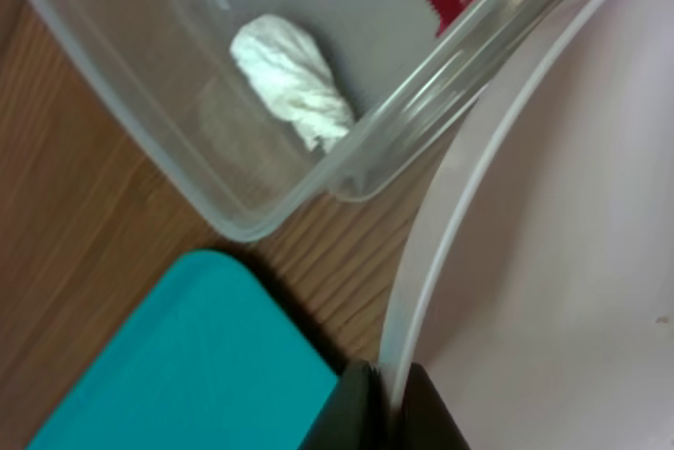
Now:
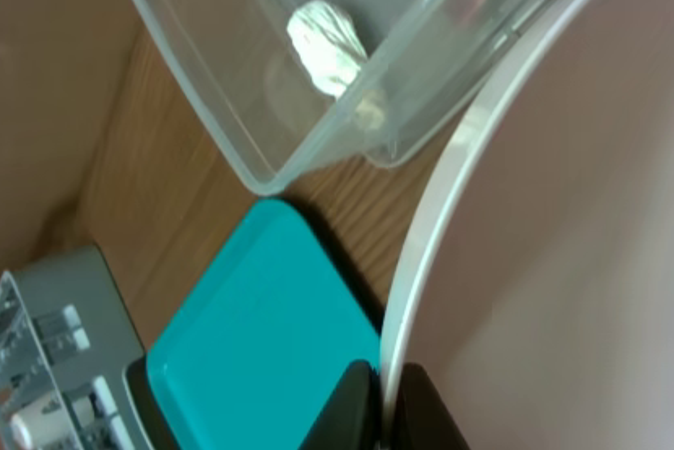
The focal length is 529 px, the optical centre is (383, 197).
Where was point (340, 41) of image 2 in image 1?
[303, 60]
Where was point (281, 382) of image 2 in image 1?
out of view
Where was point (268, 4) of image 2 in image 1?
[194, 21]
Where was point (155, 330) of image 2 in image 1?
[20, 434]
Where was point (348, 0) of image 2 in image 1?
[301, 16]
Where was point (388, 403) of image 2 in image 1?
on the gripper
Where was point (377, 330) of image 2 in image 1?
hidden
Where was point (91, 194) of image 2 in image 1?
out of view
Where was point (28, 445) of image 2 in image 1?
out of view
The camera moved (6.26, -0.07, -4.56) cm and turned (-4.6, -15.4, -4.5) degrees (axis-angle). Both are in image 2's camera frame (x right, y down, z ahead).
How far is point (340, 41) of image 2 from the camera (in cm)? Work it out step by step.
Match in image 1: (303, 60)
Lens distortion: small
With the camera's turn undone = (303, 60) rotated by (4.6, 15.4, 4.5) degrees = (459, 13)
Parallax in x = 459 − 340 = 119 px
Pixels from centre = 459 − 383 = 76 px
Depth = (focal length × move right − pixels from centre × move ahead) ÷ parallax = (529 × 6.26 − 76 × (-4.56)) ÷ 119 = (3311.54 − (-346.56)) ÷ 119 = 3658.1 ÷ 119 = 30.7 cm
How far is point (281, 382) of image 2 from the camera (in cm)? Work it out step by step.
Match in image 1: out of view, so can't triangulate
Depth by eye ≈ 48.2 cm
